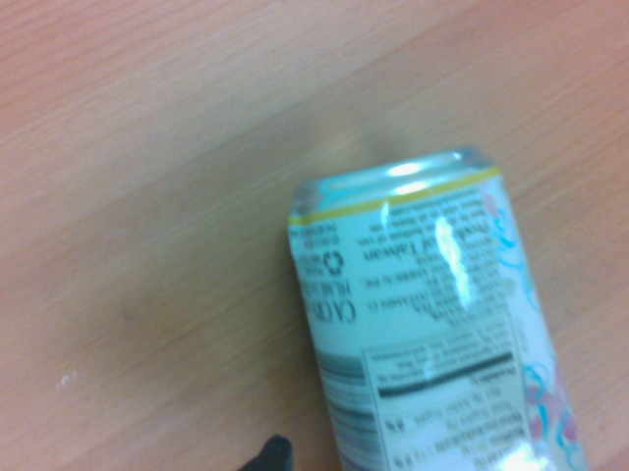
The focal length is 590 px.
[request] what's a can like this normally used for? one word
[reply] Drinking
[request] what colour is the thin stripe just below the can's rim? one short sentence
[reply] The stripe is yellow.
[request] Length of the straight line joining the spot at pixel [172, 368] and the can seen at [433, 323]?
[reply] 7.1 cm
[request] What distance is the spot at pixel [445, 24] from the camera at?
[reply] 16.8 cm
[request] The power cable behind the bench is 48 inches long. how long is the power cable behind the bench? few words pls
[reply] 48 inches
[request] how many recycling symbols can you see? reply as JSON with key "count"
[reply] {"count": 1}
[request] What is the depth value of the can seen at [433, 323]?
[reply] 12.2 cm
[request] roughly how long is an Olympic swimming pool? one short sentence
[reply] An Olympic swimming pool is 50 metres long.
